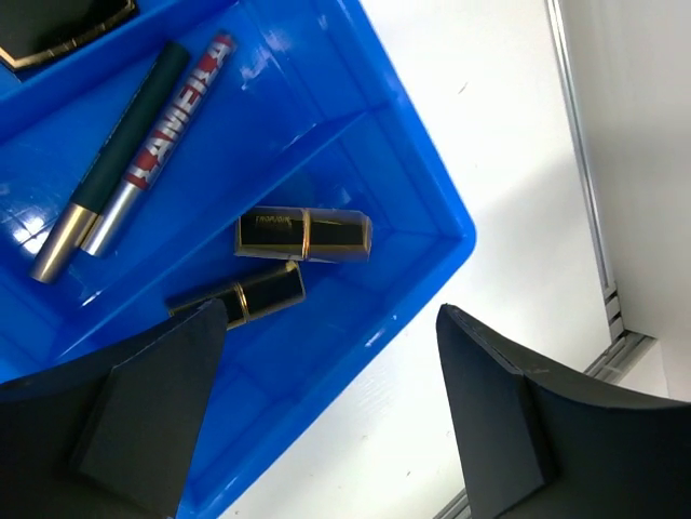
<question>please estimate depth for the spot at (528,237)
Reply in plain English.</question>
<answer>I'd say 37.6 cm.</answer>
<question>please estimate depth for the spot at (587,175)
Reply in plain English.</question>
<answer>I'd say 40.8 cm.</answer>
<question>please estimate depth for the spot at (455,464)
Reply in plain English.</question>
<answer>I'd say 37.1 cm.</answer>
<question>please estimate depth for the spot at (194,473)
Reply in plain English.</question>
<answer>I'd say 19.2 cm.</answer>
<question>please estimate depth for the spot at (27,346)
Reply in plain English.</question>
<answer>I'd say 15.6 cm.</answer>
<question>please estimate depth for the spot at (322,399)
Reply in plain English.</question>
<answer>I'd say 19.7 cm.</answer>
